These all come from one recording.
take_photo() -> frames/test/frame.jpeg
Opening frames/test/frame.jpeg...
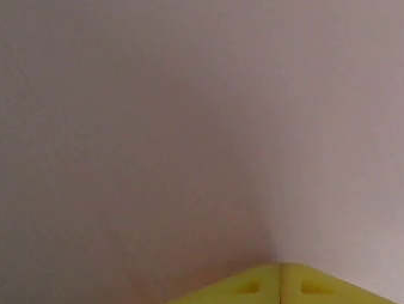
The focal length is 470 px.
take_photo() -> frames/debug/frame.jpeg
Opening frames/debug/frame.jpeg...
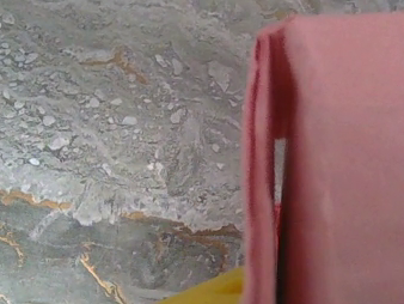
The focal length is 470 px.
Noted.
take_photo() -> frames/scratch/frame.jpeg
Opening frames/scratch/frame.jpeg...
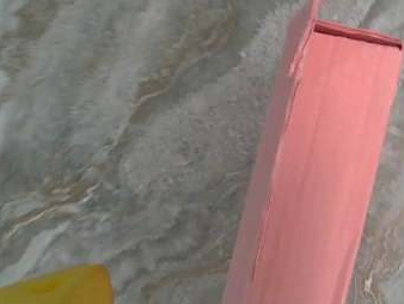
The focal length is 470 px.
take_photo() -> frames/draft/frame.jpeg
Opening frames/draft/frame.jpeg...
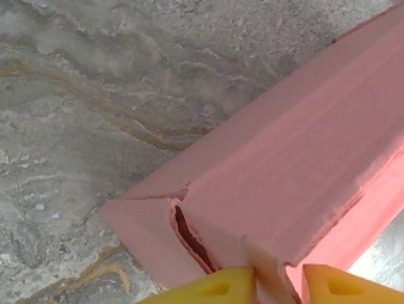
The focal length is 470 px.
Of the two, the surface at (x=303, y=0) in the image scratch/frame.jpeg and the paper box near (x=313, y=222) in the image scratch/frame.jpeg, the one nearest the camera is the paper box near (x=313, y=222) in the image scratch/frame.jpeg.
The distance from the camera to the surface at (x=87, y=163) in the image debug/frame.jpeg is 16.0 centimetres.
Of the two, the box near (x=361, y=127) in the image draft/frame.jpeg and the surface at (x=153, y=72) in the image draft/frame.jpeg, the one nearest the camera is the box near (x=361, y=127) in the image draft/frame.jpeg.
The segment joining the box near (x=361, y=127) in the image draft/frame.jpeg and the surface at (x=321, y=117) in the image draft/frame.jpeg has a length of 1.3 centimetres.
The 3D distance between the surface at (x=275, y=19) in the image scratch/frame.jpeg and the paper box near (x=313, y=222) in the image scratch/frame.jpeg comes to 15.0 centimetres.
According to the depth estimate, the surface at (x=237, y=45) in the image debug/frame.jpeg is 16.6 centimetres from the camera.
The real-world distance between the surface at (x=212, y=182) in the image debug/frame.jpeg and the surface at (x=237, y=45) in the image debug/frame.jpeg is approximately 5.0 centimetres.
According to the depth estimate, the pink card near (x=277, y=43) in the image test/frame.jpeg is 8.6 centimetres from the camera.
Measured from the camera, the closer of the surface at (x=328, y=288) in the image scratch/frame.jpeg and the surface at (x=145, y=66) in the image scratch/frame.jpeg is the surface at (x=328, y=288) in the image scratch/frame.jpeg.
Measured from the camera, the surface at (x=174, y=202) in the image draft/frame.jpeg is 11.8 centimetres away.
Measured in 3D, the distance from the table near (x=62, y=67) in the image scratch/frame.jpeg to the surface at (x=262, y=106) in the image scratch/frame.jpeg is 13.1 centimetres.
